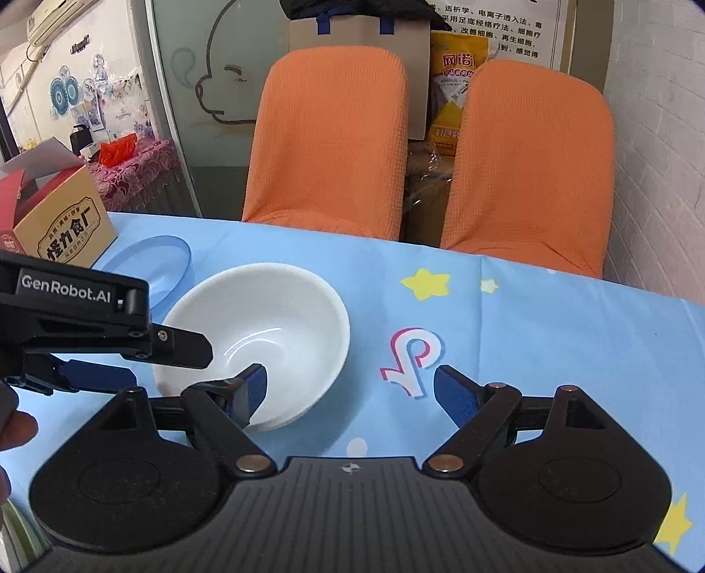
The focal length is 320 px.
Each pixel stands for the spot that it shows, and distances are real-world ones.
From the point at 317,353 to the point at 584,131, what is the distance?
67.5 centimetres

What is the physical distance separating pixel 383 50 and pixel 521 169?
36.2 cm

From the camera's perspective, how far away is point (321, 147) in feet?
2.131

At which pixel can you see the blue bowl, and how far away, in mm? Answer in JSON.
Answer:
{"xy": [150, 260], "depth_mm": 261}

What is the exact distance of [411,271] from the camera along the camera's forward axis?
26.1 cm

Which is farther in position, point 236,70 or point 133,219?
point 236,70

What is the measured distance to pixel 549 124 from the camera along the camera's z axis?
510 millimetres

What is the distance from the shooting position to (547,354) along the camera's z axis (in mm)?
199

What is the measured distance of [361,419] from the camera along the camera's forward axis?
17.7 cm

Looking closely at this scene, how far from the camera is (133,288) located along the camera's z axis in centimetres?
10.1

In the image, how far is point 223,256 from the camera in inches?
11.22

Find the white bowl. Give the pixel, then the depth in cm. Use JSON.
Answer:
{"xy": [273, 326], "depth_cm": 21.7}

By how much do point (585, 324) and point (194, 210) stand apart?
181.0cm

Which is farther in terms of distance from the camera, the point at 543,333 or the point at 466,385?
the point at 543,333

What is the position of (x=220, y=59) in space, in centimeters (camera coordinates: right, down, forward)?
(-53.9, -92.8, 101.9)

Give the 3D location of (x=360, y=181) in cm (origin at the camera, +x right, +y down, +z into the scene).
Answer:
(1.5, -21.5, 64.4)

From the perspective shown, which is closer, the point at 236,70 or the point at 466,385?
the point at 466,385

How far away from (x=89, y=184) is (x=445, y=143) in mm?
884

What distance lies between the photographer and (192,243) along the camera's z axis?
0.305 m
